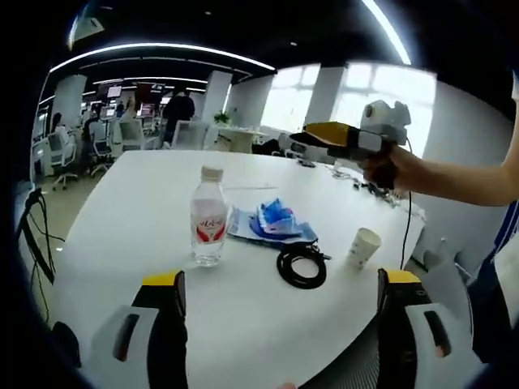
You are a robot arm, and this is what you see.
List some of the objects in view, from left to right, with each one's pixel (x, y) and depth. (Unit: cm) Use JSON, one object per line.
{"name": "computer monitor", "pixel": [146, 110], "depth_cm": 216.1}
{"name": "office chair", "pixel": [188, 134], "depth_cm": 172.2}
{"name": "clear plastic water bottle", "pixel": [208, 207], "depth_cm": 22.7}
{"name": "green potted plant", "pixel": [220, 117], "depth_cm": 334.6}
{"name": "coiled black cable", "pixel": [290, 253], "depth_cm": 36.2}
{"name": "paper cup", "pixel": [366, 242], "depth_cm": 33.4}

